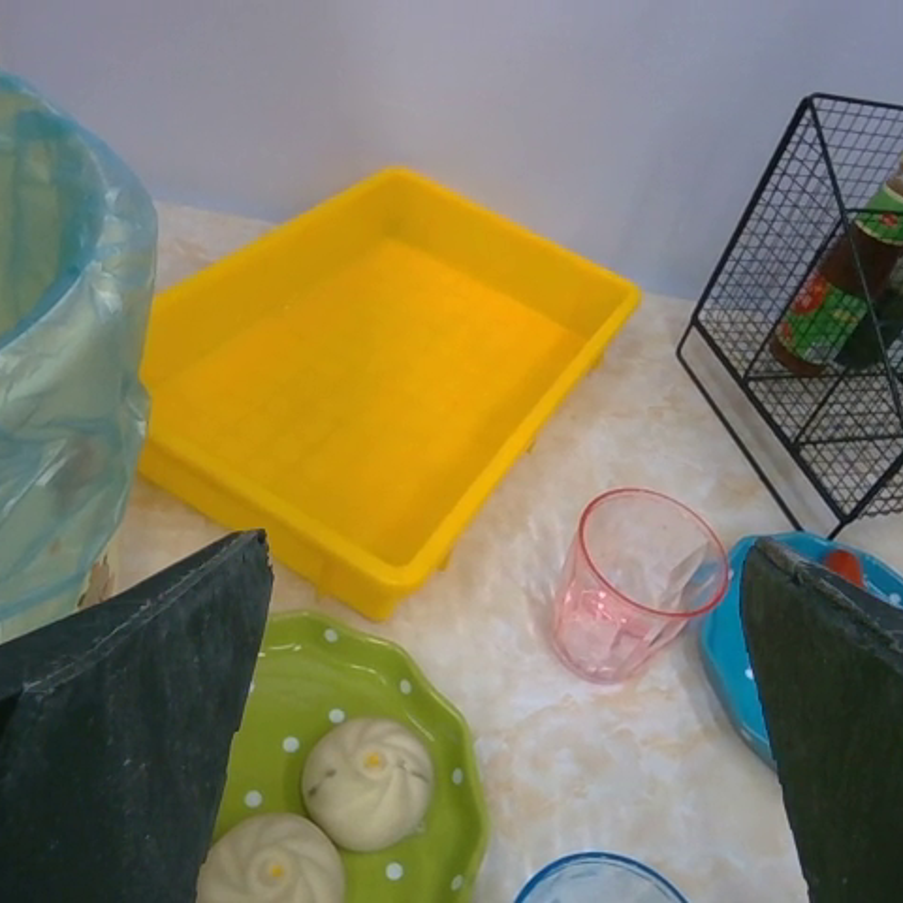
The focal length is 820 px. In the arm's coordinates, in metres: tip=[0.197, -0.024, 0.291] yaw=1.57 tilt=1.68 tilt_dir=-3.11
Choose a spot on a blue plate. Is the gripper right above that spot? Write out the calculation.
Blue plate: pixel (730, 678)
Going straight down, the gripper lands: below the picture
Error right in the picture ≈ 0.207 m
Error up in the picture ≈ 0.159 m
Picture right, in the arm's axes = (cos(yaw), sin(yaw)) = (cos(1.57), sin(1.57)) = (0.001, 1.000)
Picture up, in the arm's axes = (-sin(yaw), cos(yaw)) = (-1.000, 0.001)
Move = error right · picture right + error up · picture up = 0.207 · (0.001, 1.000) + 0.159 · (-1.000, 0.001) = (-0.159, 0.207) m
New position = tip + move = (0.197, -0.024) + (-0.159, 0.207) = (0.038, 0.183) m
Length of the move = √((-0.159)² + 0.207²) = 0.261 m
Lined up (within 0.02 m)? 0.261 ≥ 0.02, so no
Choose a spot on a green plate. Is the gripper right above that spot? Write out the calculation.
Green plate: pixel (335, 676)
Going straight down, the gripper lands: below the picture
Error right in the picture ≈ -0.019 m
Error up in the picture ≈ 0.129 m
Picture right, in the arm's axes = (cos(yaw), sin(yaw)) = (cos(1.57), sin(1.57)) = (0.001, 1.000)
Picture up, in the arm's axes = (-sin(yaw), cos(yaw)) = (-1.000, 0.001)
Move = error right · picture right + error up · picture up = -0.019 · (0.001, 1.000) + 0.129 · (-1.000, 0.001) = (-0.129, -0.019) m
New position = tip + move = (0.197, -0.024) + (-0.129, -0.019) = (0.068, -0.043) m
Length of the move = √((-0.129)² + (-0.019)²) = 0.130 m
Lined up (within 0.02 m)? 0.130 ≥ 0.02, so no
